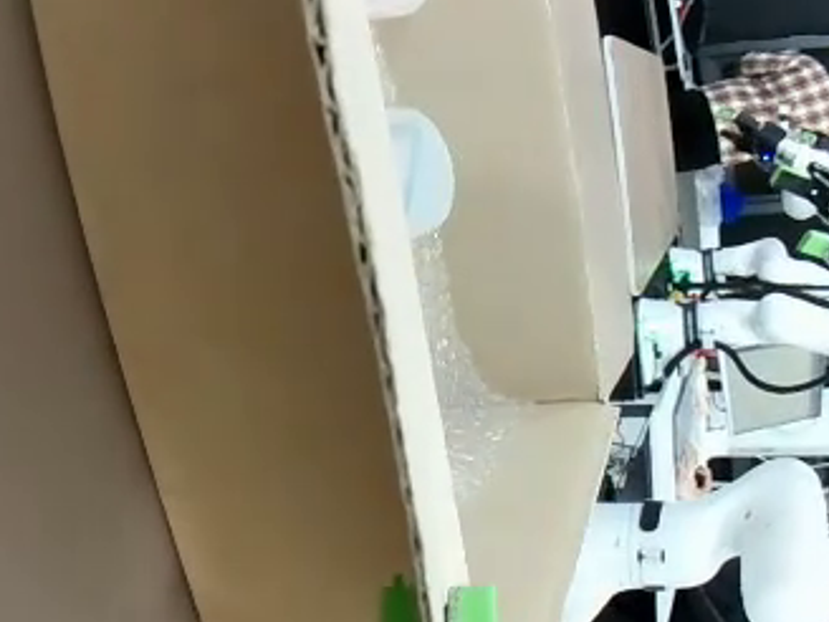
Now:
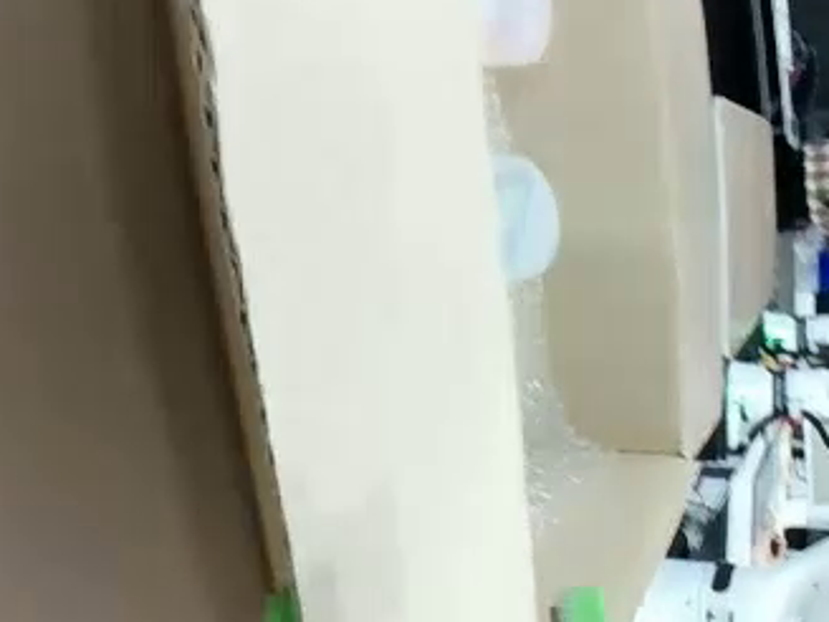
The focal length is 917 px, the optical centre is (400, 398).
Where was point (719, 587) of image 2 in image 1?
[647, 526]
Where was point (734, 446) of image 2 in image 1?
[649, 383]
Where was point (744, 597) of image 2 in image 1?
[674, 534]
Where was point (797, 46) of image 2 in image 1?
out of view
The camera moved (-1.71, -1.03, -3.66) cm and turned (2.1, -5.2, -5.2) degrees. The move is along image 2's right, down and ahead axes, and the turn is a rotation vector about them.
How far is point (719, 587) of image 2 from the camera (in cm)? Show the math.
Match in image 1: (647, 526)
Lens distortion: too large to triangulate
Depth by eye ≈ 110.7 cm
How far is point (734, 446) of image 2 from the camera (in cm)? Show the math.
Match in image 1: (649, 383)
Lens distortion: too large to triangulate
Depth by eye ≈ 228.4 cm
